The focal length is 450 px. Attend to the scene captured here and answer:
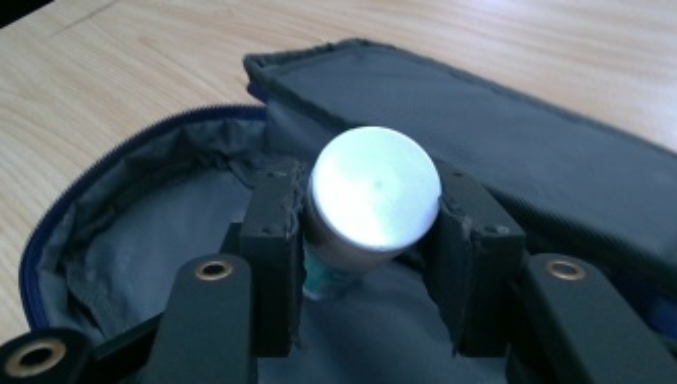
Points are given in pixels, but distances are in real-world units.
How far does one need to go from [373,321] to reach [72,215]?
125mm

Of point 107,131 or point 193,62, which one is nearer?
point 107,131

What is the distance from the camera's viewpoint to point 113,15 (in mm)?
379

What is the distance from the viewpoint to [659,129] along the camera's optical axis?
0.21 metres

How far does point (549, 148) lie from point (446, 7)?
0.574ft

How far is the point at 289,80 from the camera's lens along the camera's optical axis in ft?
0.65

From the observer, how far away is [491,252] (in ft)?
0.24

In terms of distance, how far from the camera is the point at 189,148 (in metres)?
0.21

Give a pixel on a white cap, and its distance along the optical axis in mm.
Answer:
[375, 190], 90 mm

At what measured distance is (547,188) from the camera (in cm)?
13.9

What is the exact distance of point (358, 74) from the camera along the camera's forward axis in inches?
8.61

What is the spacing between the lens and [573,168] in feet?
0.51

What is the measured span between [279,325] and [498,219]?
0.04 meters

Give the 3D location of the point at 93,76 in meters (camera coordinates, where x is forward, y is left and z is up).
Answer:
(0.318, 0.181, 0.085)

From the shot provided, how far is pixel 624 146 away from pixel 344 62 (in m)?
0.13

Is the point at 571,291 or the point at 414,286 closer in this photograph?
the point at 571,291

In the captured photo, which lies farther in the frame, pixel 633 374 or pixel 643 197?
pixel 643 197

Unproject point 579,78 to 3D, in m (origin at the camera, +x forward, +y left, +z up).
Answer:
(0.238, -0.129, 0.061)
